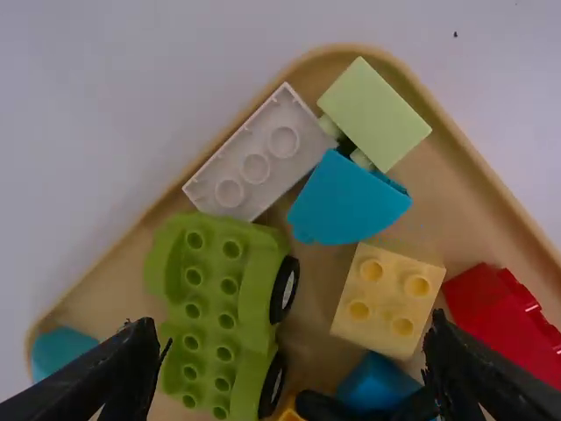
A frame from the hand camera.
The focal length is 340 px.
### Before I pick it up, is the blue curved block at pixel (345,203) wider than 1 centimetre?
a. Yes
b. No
a. Yes

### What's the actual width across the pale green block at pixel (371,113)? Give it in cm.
2.0 centimetres

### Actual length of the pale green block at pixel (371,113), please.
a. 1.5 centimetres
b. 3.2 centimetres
b. 3.2 centimetres

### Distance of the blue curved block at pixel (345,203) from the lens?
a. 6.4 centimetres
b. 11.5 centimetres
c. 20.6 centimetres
b. 11.5 centimetres

